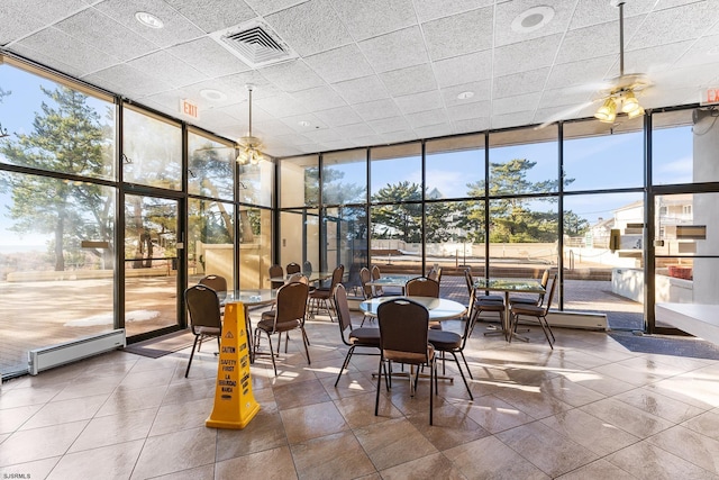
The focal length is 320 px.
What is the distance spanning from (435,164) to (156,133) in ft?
16.2

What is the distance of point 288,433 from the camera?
2410 mm

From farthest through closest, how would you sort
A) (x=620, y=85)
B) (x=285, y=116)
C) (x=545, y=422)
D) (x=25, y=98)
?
(x=285, y=116)
(x=25, y=98)
(x=620, y=85)
(x=545, y=422)

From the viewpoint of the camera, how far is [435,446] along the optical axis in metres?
2.24

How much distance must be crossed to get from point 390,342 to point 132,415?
7.33ft

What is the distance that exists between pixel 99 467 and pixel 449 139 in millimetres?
6488

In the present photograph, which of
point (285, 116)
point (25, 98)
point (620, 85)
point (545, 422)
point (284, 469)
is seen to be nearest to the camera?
point (284, 469)

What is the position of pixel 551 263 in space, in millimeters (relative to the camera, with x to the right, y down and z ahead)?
(3395, 418, 5680)

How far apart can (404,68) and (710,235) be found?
17.5 ft

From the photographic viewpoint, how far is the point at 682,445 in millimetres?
2248

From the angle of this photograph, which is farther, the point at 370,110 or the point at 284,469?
the point at 370,110

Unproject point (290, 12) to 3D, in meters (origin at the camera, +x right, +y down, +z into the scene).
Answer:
(-0.62, -2.03, 2.86)

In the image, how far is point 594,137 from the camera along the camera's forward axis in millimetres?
5492

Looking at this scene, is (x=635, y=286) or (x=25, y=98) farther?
(x=635, y=286)

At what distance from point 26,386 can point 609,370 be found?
616cm

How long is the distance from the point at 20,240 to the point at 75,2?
2.63m

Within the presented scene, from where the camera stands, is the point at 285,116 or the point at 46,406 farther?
the point at 285,116

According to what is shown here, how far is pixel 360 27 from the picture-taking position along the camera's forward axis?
308 centimetres

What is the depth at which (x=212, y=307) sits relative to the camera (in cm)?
341

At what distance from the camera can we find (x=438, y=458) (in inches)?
83.7

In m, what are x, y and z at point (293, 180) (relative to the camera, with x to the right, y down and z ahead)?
(-1.60, -1.45, 7.78)

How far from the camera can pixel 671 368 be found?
11.9ft

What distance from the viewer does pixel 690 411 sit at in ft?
8.82
